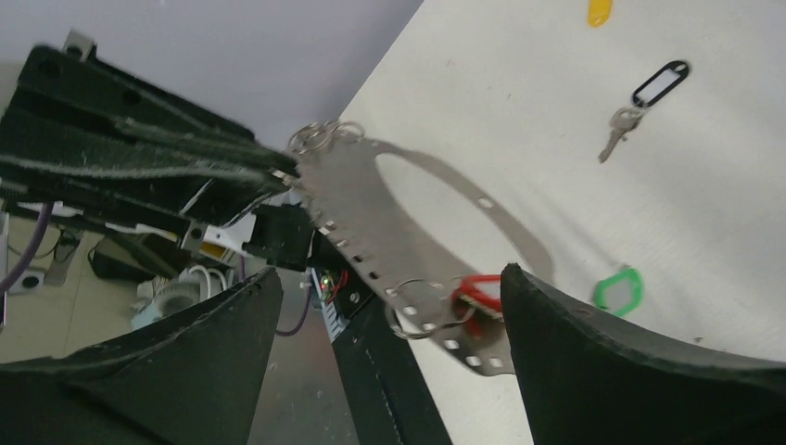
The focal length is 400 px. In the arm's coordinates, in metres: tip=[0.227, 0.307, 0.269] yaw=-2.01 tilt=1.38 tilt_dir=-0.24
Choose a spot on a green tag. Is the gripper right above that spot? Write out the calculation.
Green tag: pixel (619, 289)
Where the gripper would land: (621, 340)
Offset right in the image: about 0.007 m
Offset up in the image: about 0.040 m
Image right, in the arm's axes = (cos(yaw), sin(yaw)) = (cos(-2.01), sin(-2.01)) = (-0.425, -0.905)
Image up, in the arm's axes = (-sin(yaw), cos(yaw)) = (0.905, -0.425)
Move = offset right * image right + offset up * image up = 0.007 * (-0.425, -0.905) + 0.040 * (0.905, -0.425) = (0.033, -0.023) m
Goal = tip + move = (0.227, 0.307) + (0.033, -0.023) = (0.260, 0.284) m
Distance to move = sqrt(0.033^2 + (-0.023)^2) = 0.040 m
Lined up (within 0.02 m)? 0.040 >= 0.02, so no
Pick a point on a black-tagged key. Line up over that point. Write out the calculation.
Black-tagged key: pixel (644, 98)
Where the gripper would land: (621, 340)
Offset right in the image: about 0.065 m
Offset up in the image: about 0.201 m
Image right, in the arm's axes = (cos(yaw), sin(yaw)) = (cos(-2.01), sin(-2.01)) = (-0.425, -0.905)
Image up, in the arm's axes = (-sin(yaw), cos(yaw)) = (0.905, -0.425)
Move = offset right * image right + offset up * image up = 0.065 * (-0.425, -0.905) + 0.201 * (0.905, -0.425) = (0.154, -0.144) m
Goal = tip + move = (0.227, 0.307) + (0.154, -0.144) = (0.381, 0.163) m
Distance to move = sqrt(0.154^2 + (-0.144)^2) = 0.211 m
Lined up already (within 0.02 m)? 0.211 >= 0.02, so no
